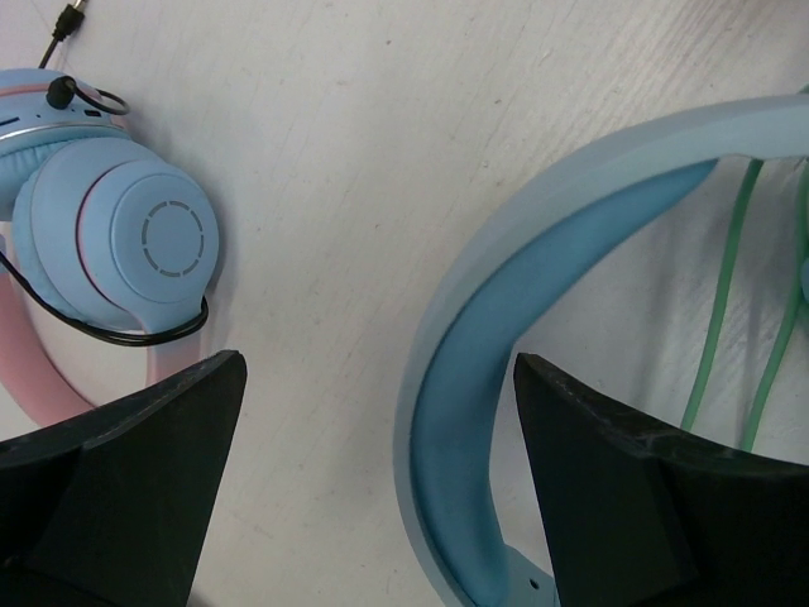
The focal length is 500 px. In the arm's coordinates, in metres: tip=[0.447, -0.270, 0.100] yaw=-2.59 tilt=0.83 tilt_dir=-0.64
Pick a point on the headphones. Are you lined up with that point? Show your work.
Headphones: pixel (599, 195)
Where the gripper would land if lowered straight down: (451, 325)
Error right in the picture: about 0.060 m
Error up in the picture: about 0.046 m
Picture right, in the arm's axes = (cos(yaw), sin(yaw)) = (cos(-2.59), sin(-2.59)) = (-0.852, -0.524)
Picture up, in the arm's axes = (-sin(yaw), cos(yaw)) = (0.524, -0.852)
Move = error right * picture right + error up * picture up = 0.060 * (-0.852, -0.524) + 0.046 * (0.524, -0.852) = (-0.027, -0.071) m
Target = tip + move = (0.447, -0.270) + (-0.027, -0.071) = (0.420, -0.341) m
Distance to move = sqrt((-0.027)^2 + (-0.071)^2) = 0.076 m
Lined up (within 0.02 m)? 0.076 >= 0.02, so no
